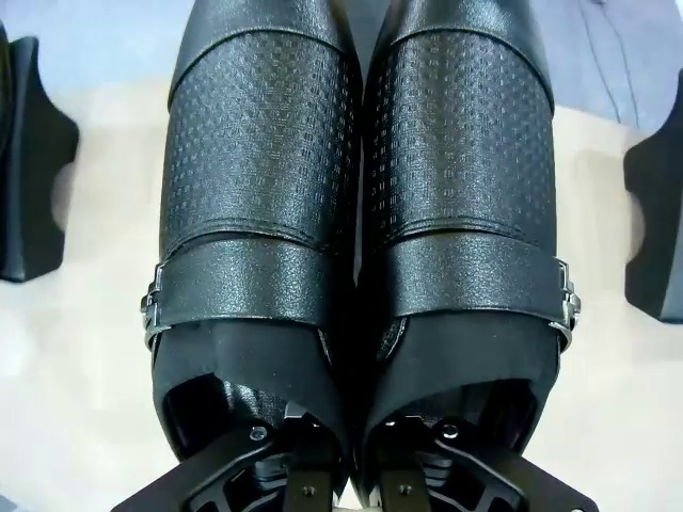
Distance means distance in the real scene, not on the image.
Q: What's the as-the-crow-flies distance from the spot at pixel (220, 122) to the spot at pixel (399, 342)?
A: My estimate is 77 mm.
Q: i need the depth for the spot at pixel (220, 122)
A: The spot at pixel (220, 122) sits about 102 mm away.
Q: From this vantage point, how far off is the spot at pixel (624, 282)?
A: It's about 326 mm away.
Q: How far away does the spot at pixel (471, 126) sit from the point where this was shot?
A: Estimated at 98 mm.
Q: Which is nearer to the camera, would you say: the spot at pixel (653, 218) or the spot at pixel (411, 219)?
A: The spot at pixel (411, 219) is closer.
